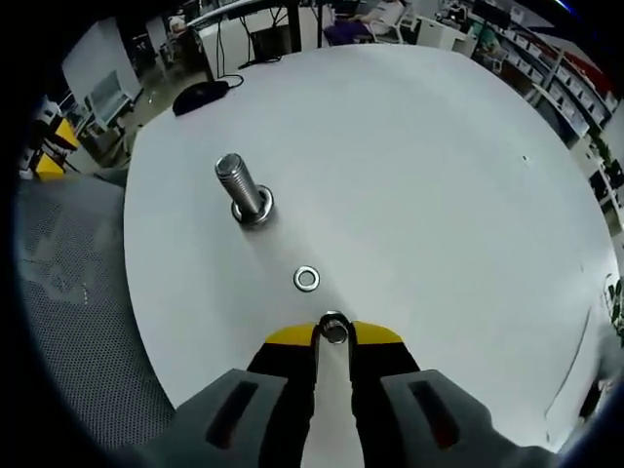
Let me check the distance from the threaded stud at (244, 196) to the washer at (333, 329).
Answer:
10.6 cm
does the threaded stud at (244, 196) exceed 30 cm in distance from the camera
Answer:
No
distance from the spot at pixel (488, 256) to the spot at pixel (487, 332)?
Answer:
7.4 cm
So how far away from us is the spot at pixel (410, 128) in this picture?
Answer:
21.9 cm
What's the camera's distance to the washer at (333, 329)?
Answer:
12.0 cm
What's the z-distance of the spot at pixel (476, 337) from the camera?
Answer:
12.6 cm
